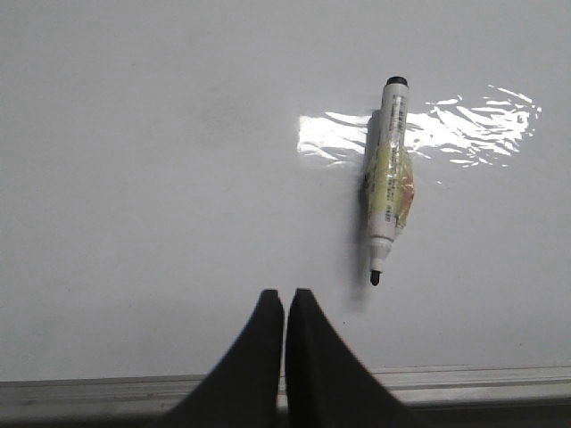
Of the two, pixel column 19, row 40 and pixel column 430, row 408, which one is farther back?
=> Pixel column 19, row 40
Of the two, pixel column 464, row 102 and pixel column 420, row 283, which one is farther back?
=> Pixel column 464, row 102
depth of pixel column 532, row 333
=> 25.2 cm
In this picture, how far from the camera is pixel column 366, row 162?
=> 27.8 cm
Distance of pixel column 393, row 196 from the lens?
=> 24.4 cm
